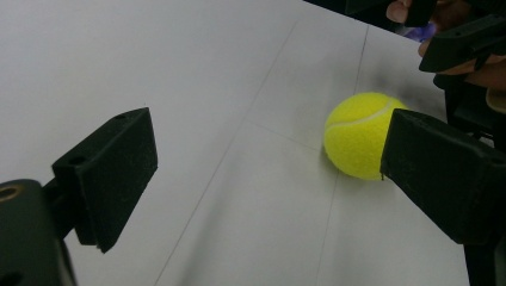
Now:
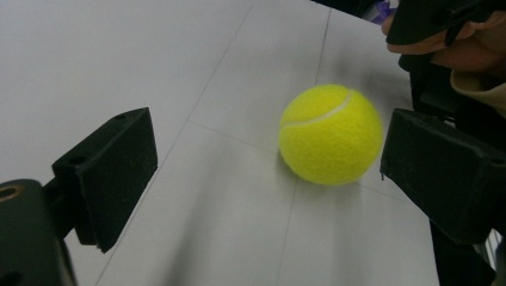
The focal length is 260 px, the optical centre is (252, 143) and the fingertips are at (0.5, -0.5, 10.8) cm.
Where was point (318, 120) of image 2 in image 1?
[362, 121]
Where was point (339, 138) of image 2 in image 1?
[380, 137]
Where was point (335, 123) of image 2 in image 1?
[378, 124]
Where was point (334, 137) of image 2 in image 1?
[376, 136]
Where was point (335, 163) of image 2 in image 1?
[376, 159]
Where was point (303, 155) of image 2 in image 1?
[348, 150]
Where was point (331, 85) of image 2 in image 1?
[373, 92]
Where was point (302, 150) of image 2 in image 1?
[347, 146]
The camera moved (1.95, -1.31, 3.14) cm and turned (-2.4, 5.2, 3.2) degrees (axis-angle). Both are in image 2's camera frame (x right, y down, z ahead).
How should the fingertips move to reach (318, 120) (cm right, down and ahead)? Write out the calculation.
Same point in image 1: (362, 121)
Lens distortion: small
With the camera's turn undone = (362, 121) rotated by (2.4, -5.2, -3.2) degrees = (334, 106)
Shift in x = 334 - 318 = 16 px
Pixels from centre = 334 - 252 = 82 px
Depth = (focal length * move right - pixels from centre * move ahead) / shift = (260 * 1.95 - 82 * 3.14) / 16 = (507 - 257.48) / 16 = 249.52 / 16 = 15.6 cm
Right of the camera = (x - centre x) * depth / focal length = (318 - 252) * 15.6 / 260 = 4.0 cm
Down from the camera = (y - centre y) * depth / focal length = (120 - 143) * 15.6 / 260 = -1.4 cm
Offset = (right, down, depth) - fingertips = (4.0, -1.4, 15.6) - (0.5, -0.5, 10.8) = (3.5, -0.9, 4.8) cm
Between the fingers? no
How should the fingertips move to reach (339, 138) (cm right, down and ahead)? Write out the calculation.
Same point in image 1: (380, 137)
Lens distortion: small
With the camera's turn undone = (380, 137) rotated by (2.4, -5.2, -3.2) degrees = (351, 120)
Shift in y = 120 - 138 = -18 px
Pixels from centre = 120 - 143 = -23 px
Depth = (focal length * move down - pixels from centre * move ahead) / shift = (260 * (-1.31) - (-23) * 3.14) / (-18) = (-340.6 - (-72.22)) / (-18) = -268.38 / (-18) = 14.9 cm
Right of the camera = (x - centre x) * depth / focal length = (339 - 252) * 14.9 / 260 = 5.0 cm
Down from the camera = (y - centre y) * depth / focal length = (138 - 143) * 14.9 / 260 = -0.3 cm
Offset = (right, down, depth) - fingertips = (5.0, -0.3, 14.9) - (0.5, -0.5, 10.8) = (4.5, 0.2, 4.1) cm
Between the fingers? no
